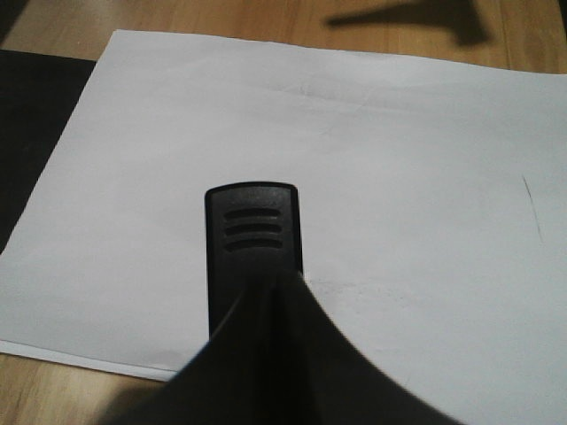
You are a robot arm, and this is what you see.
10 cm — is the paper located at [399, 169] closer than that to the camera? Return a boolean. False
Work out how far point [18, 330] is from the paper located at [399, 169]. 21.8 cm
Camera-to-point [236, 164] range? 26.0 cm
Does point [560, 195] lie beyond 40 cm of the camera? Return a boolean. False
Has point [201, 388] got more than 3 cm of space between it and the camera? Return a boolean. True
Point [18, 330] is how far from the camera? 21.8 cm
